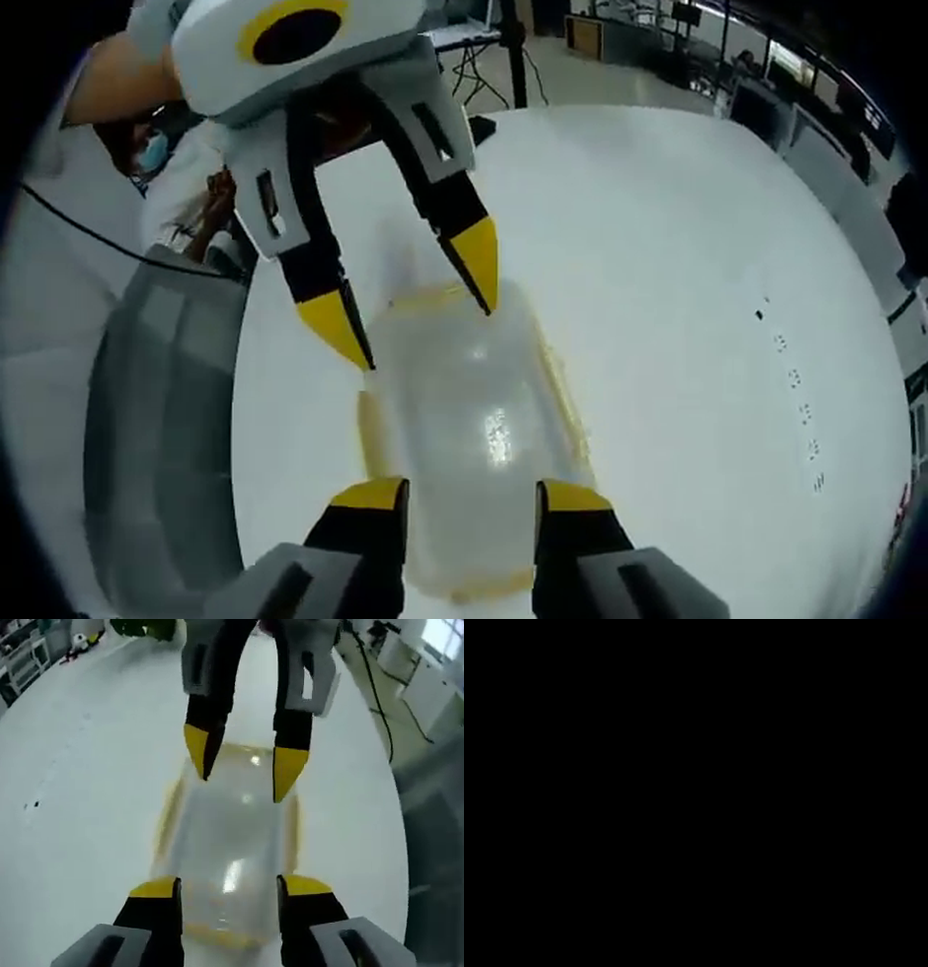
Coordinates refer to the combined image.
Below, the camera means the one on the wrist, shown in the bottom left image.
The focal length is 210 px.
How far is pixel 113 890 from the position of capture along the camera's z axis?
0.20 metres

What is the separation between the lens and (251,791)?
26.9 centimetres

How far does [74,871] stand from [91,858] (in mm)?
34

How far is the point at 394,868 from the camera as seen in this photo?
8.46 inches

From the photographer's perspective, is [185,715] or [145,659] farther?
[145,659]

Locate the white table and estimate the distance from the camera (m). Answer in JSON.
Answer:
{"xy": [57, 799], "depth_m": 0.244}

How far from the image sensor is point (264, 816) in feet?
0.83

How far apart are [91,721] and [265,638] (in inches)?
23.77

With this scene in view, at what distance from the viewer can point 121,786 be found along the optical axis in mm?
264

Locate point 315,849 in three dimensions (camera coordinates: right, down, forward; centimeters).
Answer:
(10.0, 6.9, 23.2)

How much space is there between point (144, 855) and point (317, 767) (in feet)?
0.86

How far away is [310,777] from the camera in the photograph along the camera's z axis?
284 mm

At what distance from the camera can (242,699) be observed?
0.37m

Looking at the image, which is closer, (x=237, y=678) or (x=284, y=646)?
(x=284, y=646)

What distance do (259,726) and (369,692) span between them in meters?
2.55

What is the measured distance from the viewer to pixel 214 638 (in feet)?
0.34

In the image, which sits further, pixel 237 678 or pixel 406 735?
pixel 406 735

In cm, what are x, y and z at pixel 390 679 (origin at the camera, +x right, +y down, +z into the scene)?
(262.0, -180.5, 231.4)
